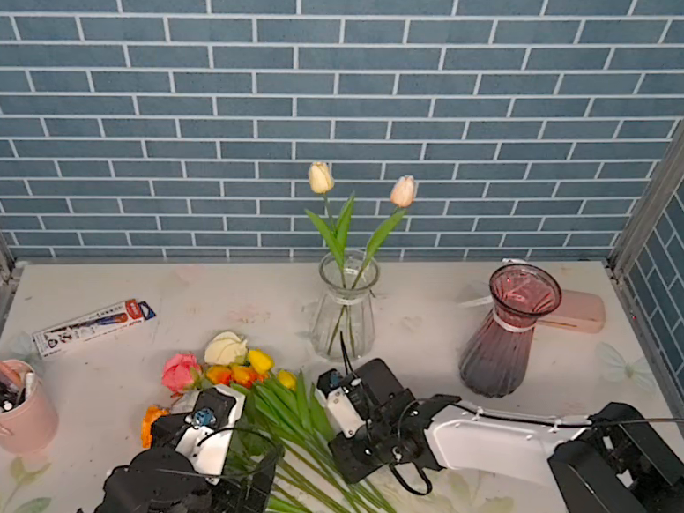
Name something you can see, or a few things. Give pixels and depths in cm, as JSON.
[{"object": "pale pink tulip", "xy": [403, 194], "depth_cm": 93.5}, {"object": "pink pen holder cup", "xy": [12, 403], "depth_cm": 89.6}]
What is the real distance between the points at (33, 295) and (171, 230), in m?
0.276
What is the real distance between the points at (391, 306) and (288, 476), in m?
0.382
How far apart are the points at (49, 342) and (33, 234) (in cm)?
25.2
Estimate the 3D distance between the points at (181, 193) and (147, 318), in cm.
22.9
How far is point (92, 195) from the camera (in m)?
1.155
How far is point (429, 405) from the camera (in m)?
0.734
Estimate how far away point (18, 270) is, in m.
1.245
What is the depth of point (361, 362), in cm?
108.7
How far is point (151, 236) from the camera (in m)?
1.229
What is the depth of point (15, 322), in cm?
115.2
